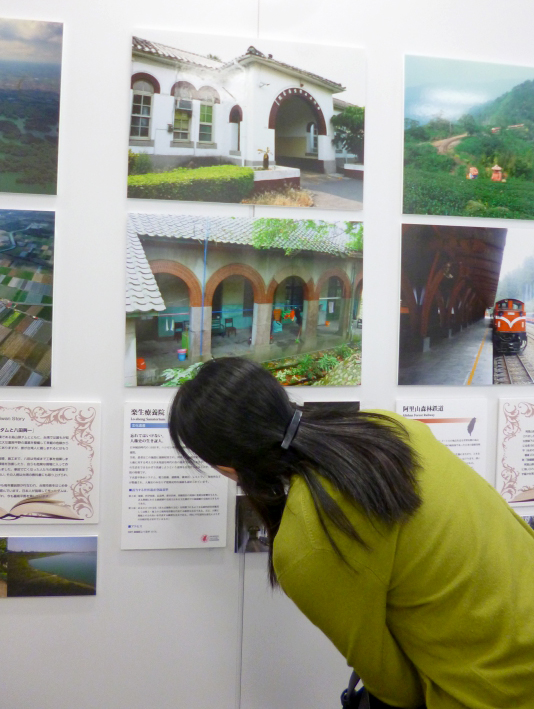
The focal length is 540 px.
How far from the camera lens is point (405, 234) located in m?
1.46

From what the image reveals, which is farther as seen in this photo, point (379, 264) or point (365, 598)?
point (379, 264)

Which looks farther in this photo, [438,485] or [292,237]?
[292,237]

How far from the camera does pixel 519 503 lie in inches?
61.0

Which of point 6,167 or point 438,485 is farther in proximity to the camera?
point 6,167

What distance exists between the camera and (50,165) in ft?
4.39

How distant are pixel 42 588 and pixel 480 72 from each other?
181 centimetres

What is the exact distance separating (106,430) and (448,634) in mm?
917

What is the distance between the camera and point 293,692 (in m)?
1.47

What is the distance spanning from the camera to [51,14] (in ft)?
4.36

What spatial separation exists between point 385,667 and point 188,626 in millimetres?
692

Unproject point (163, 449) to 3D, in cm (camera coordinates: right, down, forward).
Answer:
(-27, 25, 139)

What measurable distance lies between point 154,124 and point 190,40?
0.23 meters

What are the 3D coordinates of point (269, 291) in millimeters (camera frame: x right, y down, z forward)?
(7, -166, 1421)

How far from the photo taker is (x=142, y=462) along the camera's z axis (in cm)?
139

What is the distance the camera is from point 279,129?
4.61 ft

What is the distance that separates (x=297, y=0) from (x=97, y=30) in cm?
52

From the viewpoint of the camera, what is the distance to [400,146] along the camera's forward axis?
1448 millimetres

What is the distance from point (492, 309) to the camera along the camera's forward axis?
1529 millimetres

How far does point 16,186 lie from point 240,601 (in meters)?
1.22

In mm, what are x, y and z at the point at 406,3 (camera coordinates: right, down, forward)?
(372, -935, 1433)
